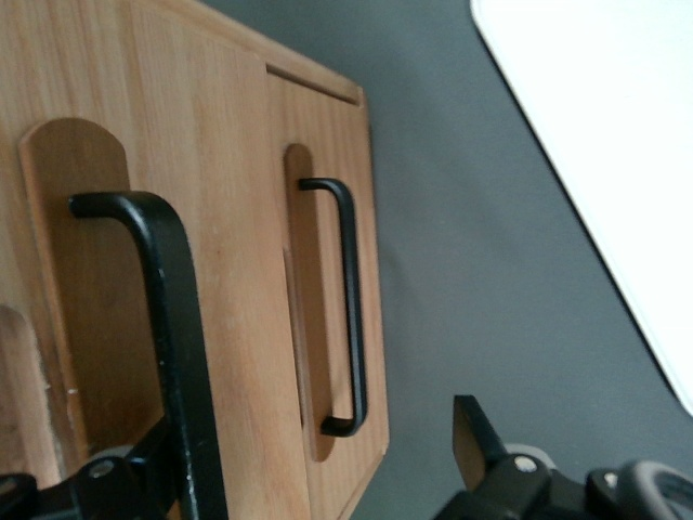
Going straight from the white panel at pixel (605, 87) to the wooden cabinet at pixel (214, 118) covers 27 centimeters.
